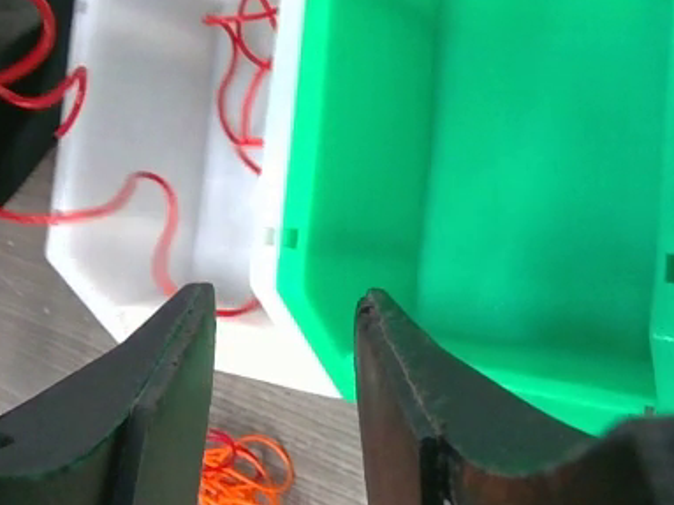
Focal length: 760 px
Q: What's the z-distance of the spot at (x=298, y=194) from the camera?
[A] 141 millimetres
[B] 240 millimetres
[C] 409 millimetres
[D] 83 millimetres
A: B
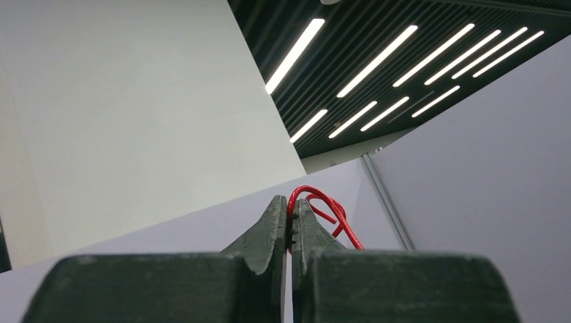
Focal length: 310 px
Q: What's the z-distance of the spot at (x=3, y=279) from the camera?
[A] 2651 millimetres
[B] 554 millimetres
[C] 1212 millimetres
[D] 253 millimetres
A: B
